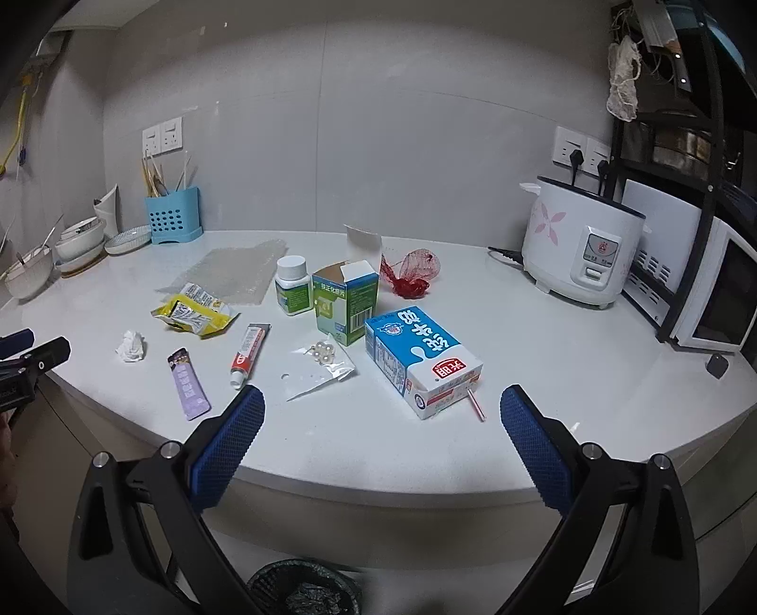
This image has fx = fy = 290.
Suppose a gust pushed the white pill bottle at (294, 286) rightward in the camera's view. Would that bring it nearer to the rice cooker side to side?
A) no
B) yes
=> B
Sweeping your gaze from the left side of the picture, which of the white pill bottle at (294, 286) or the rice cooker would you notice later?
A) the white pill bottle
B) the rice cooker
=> B
